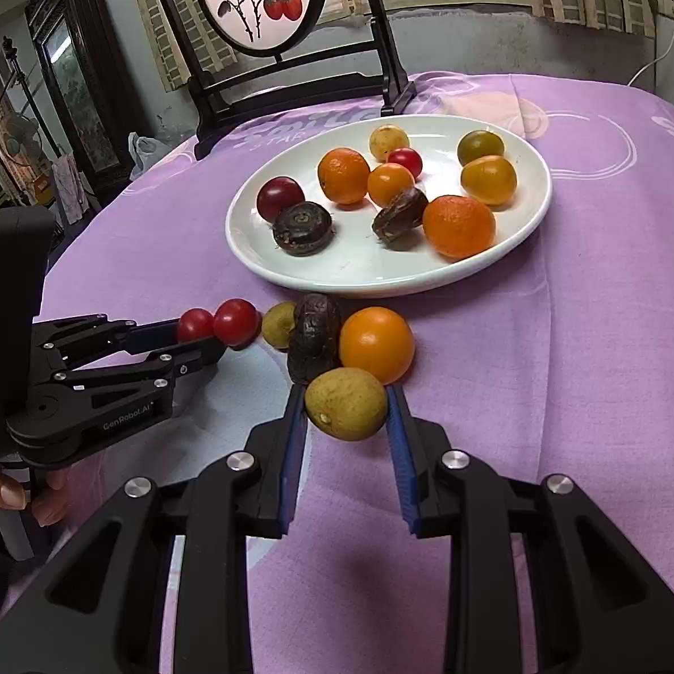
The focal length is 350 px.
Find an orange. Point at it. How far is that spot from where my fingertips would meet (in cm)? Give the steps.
Where the fingertips would meet: pixel (352, 402), depth ≈ 12.9 cm
Orange: pixel (377, 345), depth ≈ 15.6 cm
Ahead = object depth − fingertip depth = 15.6 − 12.9 = 2.7 cm
Right of the fingertips ≈ 1.1 cm
Down from the fingertips ≈ -1.9 cm
Distance = √(ahead² + right² + down²) = √(2.7² + 1.1² + (-1.9)²) = 3.5 cm
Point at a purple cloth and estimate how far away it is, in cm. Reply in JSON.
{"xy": [638, 333], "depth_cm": 13.8}
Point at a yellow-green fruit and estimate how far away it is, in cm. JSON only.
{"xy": [346, 403], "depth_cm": 11.4}
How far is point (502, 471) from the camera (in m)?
0.12
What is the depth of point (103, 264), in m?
0.36
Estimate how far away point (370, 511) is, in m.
0.13
